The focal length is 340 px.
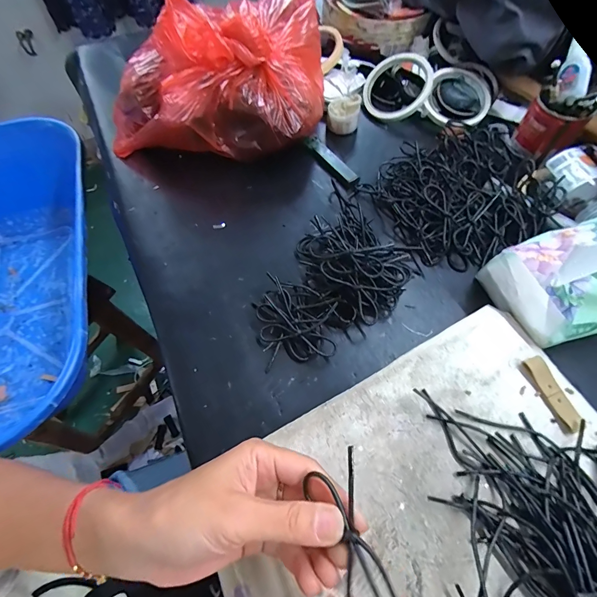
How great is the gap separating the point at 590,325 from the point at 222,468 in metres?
0.305

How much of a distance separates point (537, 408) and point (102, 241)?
1.366 metres

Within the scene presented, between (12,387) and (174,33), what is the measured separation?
581mm

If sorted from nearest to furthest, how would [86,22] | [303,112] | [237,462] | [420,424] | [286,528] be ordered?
[286,528] → [237,462] → [420,424] → [303,112] → [86,22]

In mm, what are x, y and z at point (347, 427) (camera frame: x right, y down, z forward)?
(39, 102, 270)

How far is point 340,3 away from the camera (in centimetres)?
50.1

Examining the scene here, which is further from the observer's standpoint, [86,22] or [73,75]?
[86,22]

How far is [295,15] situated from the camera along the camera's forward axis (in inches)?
16.44

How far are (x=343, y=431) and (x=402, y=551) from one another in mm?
85

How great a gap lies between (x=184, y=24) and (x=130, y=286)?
955 mm

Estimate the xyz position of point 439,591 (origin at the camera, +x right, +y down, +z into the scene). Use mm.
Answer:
(92, 192, 224)

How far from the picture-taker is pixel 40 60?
1207mm

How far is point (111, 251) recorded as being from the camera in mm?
1224

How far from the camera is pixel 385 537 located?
23.8 centimetres

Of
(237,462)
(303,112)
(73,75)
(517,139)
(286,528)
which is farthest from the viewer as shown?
(73,75)

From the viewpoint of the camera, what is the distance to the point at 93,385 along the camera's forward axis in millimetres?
1023

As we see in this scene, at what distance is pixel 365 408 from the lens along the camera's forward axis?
0.277 metres

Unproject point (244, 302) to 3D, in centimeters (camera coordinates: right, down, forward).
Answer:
(-5.5, 0.4, 34.7)

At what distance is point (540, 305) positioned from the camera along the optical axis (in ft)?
0.943

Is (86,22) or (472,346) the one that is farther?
(86,22)

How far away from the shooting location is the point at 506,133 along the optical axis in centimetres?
44.9

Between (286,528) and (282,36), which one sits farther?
(282,36)

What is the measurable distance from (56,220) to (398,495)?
82.6 cm
